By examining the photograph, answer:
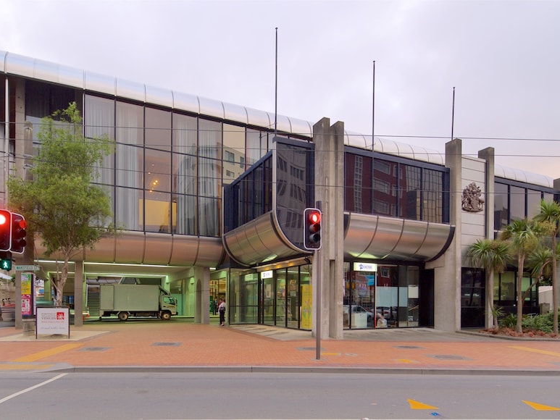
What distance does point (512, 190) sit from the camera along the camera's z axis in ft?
84.2

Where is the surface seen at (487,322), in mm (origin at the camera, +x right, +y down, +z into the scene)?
(10469, 5721, 23520)

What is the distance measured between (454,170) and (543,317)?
7.99 metres

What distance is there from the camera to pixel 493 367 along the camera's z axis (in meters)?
12.3

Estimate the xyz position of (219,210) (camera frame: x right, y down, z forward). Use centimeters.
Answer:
(-379, 2, 2776)

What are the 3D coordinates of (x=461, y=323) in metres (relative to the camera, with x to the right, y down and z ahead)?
(8.95, 5.63, 22.92)

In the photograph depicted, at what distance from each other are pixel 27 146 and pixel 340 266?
691 inches

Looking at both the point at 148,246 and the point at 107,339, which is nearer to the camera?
the point at 107,339

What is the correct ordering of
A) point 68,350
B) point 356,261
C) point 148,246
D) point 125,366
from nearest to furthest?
point 125,366 < point 68,350 < point 356,261 < point 148,246

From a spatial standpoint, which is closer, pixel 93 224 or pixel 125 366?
pixel 125 366

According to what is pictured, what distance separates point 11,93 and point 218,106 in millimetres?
11505

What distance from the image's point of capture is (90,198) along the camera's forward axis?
18.4 meters

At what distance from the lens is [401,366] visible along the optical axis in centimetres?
1199

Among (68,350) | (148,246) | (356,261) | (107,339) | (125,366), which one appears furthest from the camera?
(148,246)

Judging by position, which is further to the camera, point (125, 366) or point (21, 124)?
point (21, 124)

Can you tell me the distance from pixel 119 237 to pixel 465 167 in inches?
735

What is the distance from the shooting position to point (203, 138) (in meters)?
27.2

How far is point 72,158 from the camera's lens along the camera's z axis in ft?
61.1

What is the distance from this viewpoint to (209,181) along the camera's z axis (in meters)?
27.7

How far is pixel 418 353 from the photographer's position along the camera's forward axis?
14.6 m

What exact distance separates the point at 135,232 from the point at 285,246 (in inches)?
402

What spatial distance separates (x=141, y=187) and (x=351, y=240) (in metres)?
12.8

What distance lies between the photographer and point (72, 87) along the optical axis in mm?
23475
